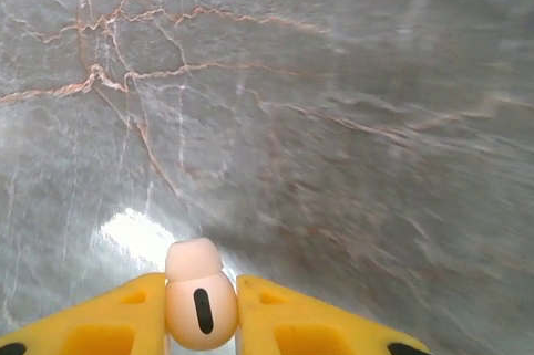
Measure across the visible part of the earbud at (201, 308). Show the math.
Actual span: about 2.2 cm
Edges: (201, 239), (201, 350)
Span in pixels = 350 - 239 = 111 px
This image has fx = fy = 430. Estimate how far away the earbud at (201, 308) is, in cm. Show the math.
Distance = focal length * actual span / span in pixels = 430 * 2.2 / 111 = 8.5 cm
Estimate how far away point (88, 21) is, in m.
0.13
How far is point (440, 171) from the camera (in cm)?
10.2
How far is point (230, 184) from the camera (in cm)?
12.0
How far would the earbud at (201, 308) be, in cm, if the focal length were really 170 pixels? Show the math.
Distance = focal length * actual span / span in pixels = 170 * 2.2 / 111 = 3.4 cm
